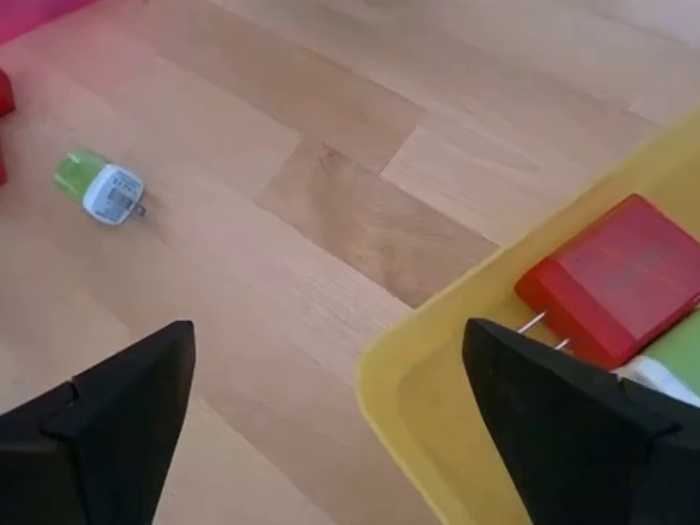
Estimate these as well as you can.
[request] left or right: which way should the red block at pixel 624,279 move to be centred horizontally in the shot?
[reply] left
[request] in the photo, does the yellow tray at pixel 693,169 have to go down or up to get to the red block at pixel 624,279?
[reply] down
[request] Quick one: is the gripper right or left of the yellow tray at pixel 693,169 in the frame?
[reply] left
